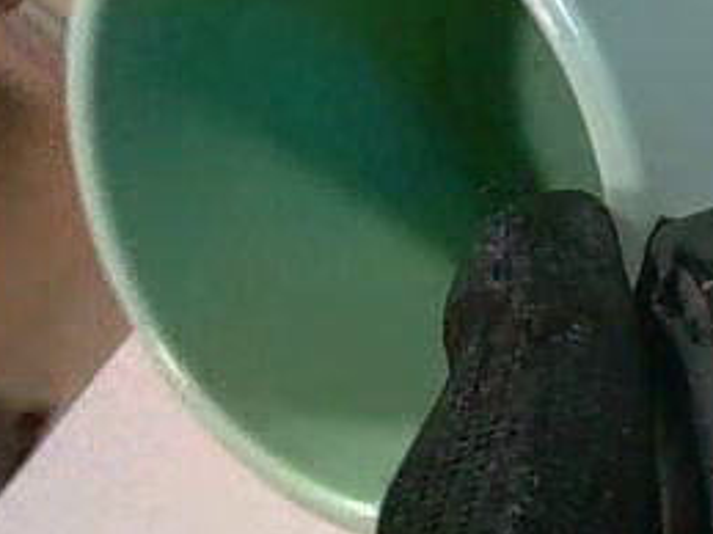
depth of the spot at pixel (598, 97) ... 9.3cm
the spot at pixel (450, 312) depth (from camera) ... 8.6cm
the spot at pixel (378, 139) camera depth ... 16.4cm
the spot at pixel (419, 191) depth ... 16.9cm
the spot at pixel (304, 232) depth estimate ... 15.5cm
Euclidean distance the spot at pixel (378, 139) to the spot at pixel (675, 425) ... 9.9cm
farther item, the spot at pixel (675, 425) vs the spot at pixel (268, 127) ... the spot at pixel (268, 127)
